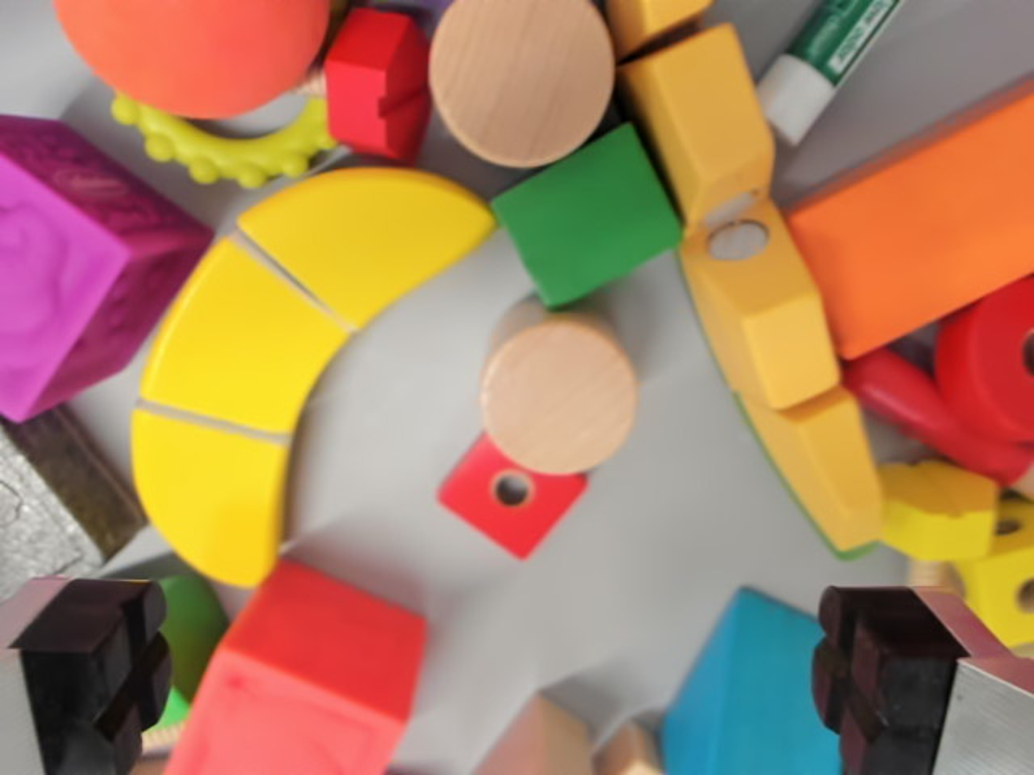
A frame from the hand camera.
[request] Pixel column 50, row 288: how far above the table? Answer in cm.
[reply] 4.9cm
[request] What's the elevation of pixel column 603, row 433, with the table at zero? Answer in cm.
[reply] 4.3cm
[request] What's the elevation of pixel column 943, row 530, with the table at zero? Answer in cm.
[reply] 3.1cm
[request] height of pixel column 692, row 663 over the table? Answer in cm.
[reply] 0.0cm
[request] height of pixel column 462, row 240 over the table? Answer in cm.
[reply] 2.1cm
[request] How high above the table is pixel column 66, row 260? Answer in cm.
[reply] 4.8cm
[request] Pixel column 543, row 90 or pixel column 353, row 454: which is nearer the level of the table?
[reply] Pixel column 353, row 454
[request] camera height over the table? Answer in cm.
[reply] 24.5cm
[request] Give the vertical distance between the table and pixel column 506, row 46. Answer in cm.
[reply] 4.3cm
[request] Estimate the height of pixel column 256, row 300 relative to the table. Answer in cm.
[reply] 3.0cm
